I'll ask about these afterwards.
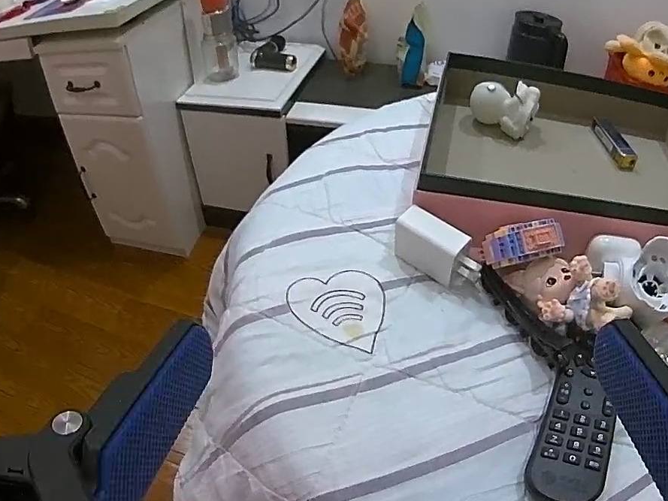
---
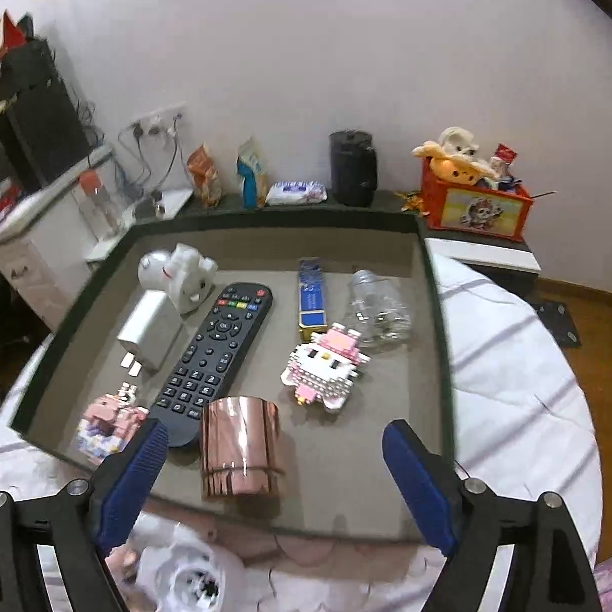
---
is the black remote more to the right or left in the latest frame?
left

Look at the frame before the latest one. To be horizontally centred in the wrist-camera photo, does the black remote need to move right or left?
left

